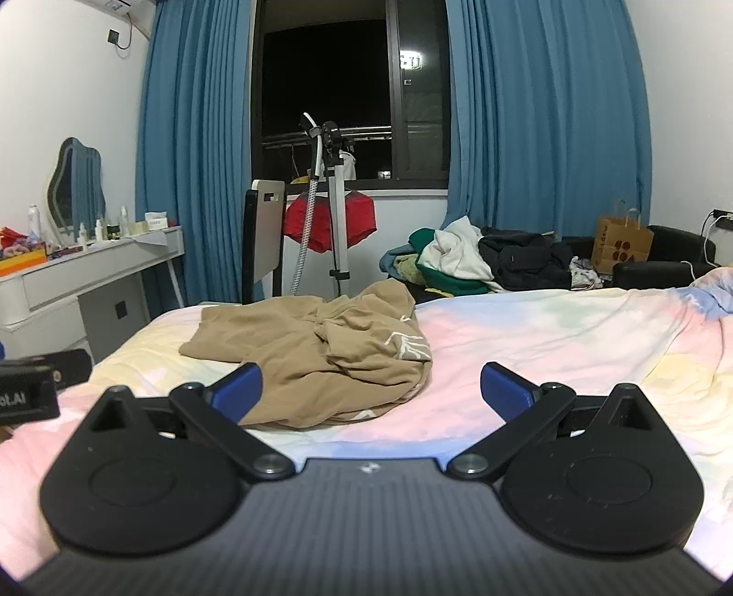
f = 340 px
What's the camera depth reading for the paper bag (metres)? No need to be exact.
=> Its depth is about 1.3 m.
